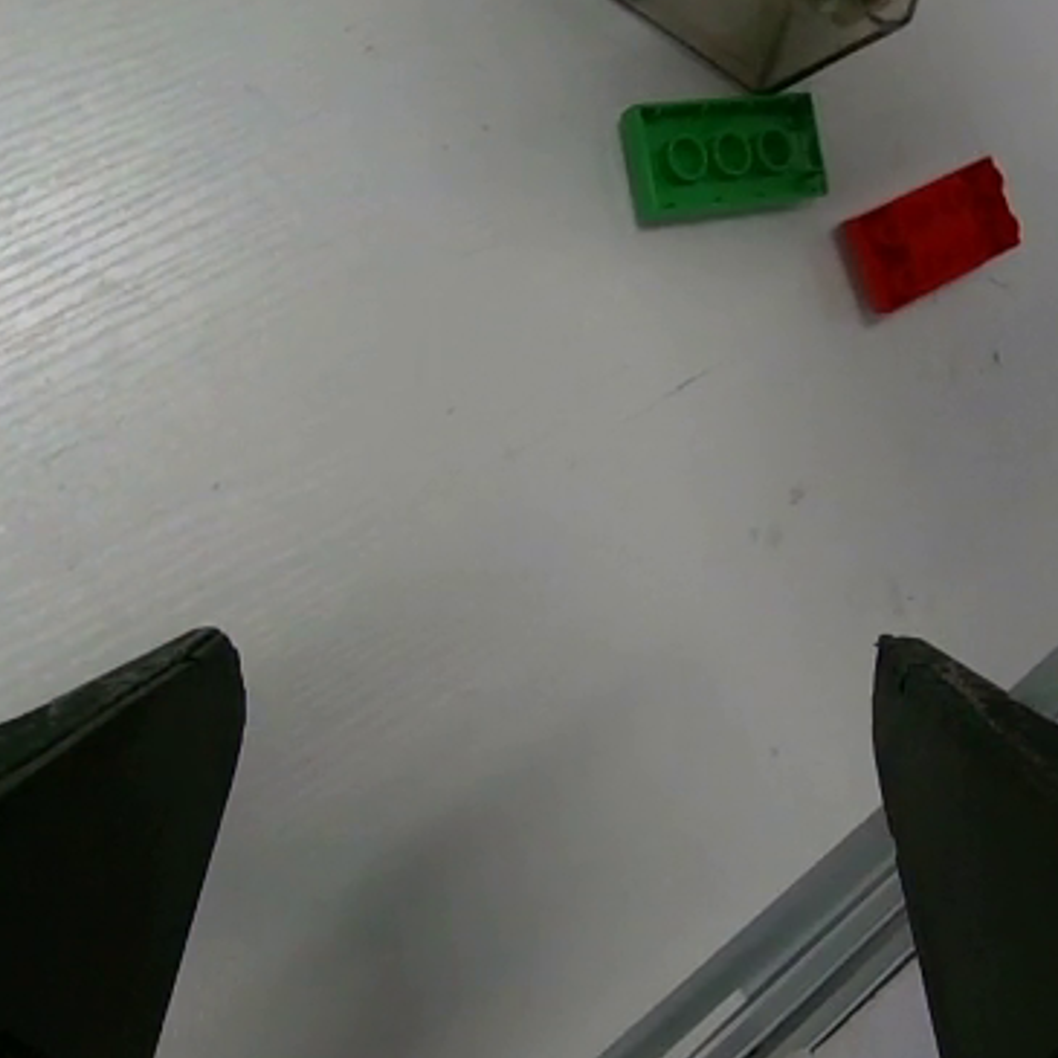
Would light from a torch held at the red brick at <926, 233> have to travel right or left across the picture to reach the green brick at <723, 152>?
A: left
B: right
A

If the red brick at <926, 233> and the green brick at <723, 152> were swept leftward together in the camera's view, which of the green brick at <723, 152> or the red brick at <926, 233> would be at the back, liable to be bumped from behind?
A: the green brick
B: the red brick
B

